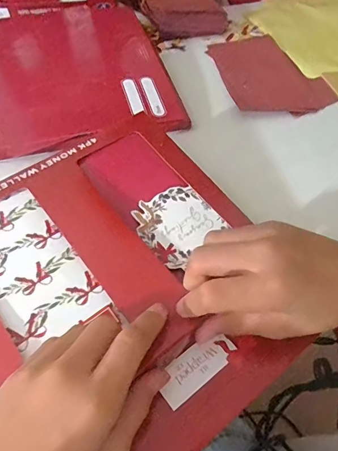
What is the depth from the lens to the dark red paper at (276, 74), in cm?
47.6
